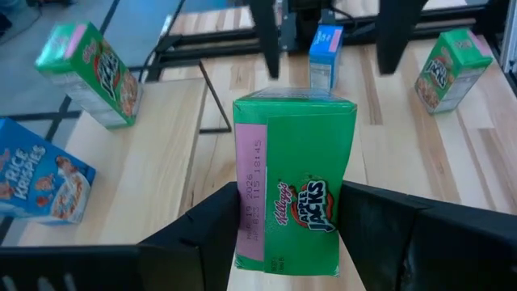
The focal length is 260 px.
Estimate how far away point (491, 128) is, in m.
0.442
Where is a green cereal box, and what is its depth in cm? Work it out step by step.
Location: (295, 182)
Endpoints: (237, 180), (342, 183)
Size in the image = √((342 − 237)² + (183 − 180)²) = 105 px
True size ≈ 3.8 cm
Distance = focal length × true size ÷ size in the image = 260 × 3.8 ÷ 105 = 9.4 cm
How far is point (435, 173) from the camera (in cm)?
42.1
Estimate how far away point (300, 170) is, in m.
0.093
